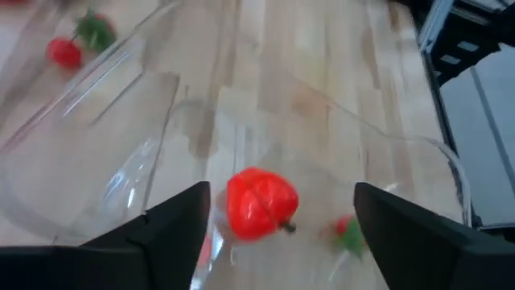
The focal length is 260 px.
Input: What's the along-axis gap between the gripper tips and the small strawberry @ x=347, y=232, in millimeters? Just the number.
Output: 104
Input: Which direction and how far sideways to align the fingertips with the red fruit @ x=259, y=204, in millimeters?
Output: left 11
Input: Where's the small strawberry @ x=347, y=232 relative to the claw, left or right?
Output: right
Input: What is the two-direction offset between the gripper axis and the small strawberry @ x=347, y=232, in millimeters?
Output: right 71, then down 101
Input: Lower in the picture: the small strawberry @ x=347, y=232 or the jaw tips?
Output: the small strawberry @ x=347, y=232
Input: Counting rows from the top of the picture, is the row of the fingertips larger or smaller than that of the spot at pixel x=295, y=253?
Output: smaller
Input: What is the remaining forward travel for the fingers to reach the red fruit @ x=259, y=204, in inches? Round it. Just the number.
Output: 3
